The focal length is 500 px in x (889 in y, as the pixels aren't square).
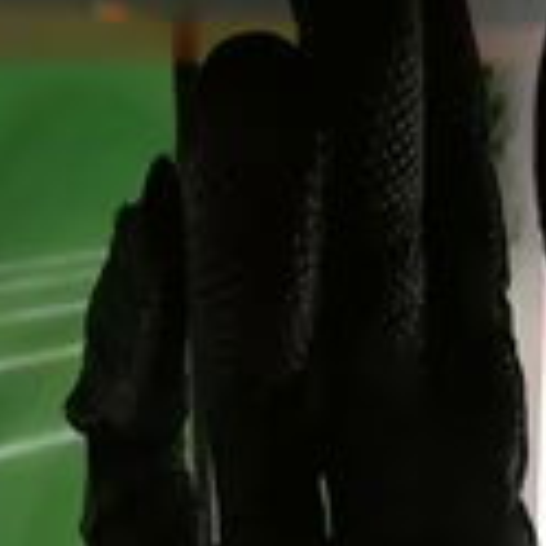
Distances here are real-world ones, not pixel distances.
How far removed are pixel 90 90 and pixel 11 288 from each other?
30.9 centimetres

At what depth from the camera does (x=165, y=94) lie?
1.258 m

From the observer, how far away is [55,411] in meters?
1.225

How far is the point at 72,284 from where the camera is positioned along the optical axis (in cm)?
121.8

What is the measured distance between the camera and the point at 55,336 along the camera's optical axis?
1.213 meters

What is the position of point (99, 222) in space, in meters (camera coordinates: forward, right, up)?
(1.228, -0.411, 0.067)

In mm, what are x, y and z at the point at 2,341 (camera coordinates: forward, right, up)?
(1176, -609, -88)

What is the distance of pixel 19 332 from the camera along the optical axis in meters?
1.187

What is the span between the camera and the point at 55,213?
47.11 inches

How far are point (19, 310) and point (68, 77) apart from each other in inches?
12.58

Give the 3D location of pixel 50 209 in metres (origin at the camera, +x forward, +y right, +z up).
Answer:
(1.192, -0.507, 0.081)

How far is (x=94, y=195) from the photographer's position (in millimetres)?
1220

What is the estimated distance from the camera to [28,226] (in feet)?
3.868

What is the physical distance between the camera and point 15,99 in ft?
3.797
